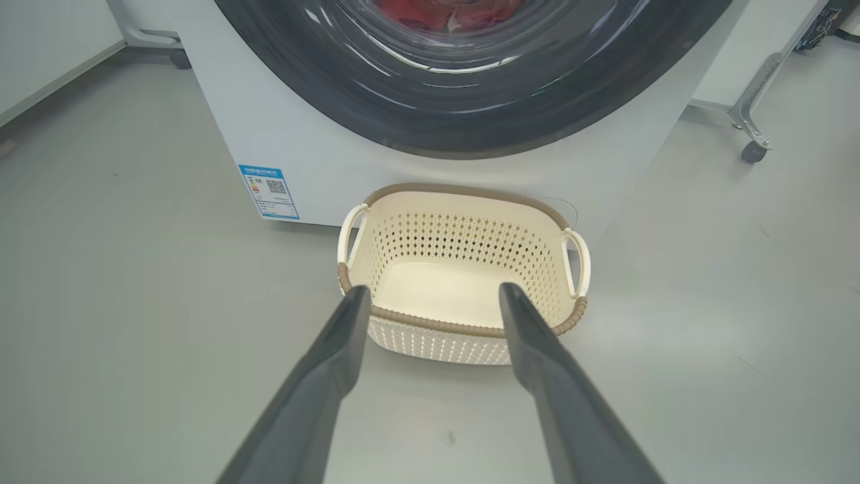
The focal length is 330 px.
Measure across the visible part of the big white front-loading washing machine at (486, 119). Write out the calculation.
Physical size ≈ 57.8 cm
Endpoints: (216, 119), (676, 119)
Apparent size = 676 - 216 = 460 px
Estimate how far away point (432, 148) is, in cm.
37.6
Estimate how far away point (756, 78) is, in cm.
87.2
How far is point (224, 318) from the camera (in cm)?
48.2
